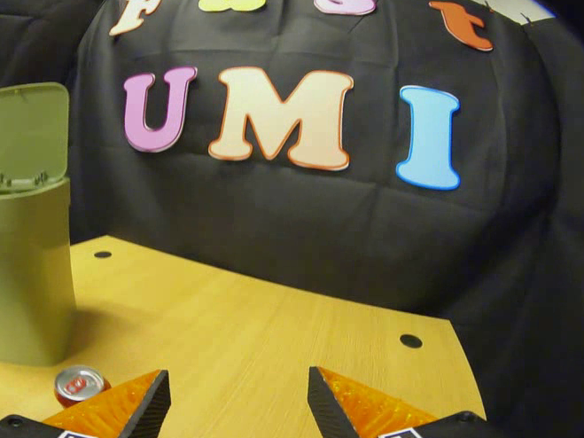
The camera is separated from the spot at (300, 404) by 0.317 metres.
The z-distance from the camera to the spot at (450, 100) is 0.612 metres.
The depth at the spot at (357, 363) is 0.433 metres.
The depth at the spot at (262, 239) is 0.771 metres.
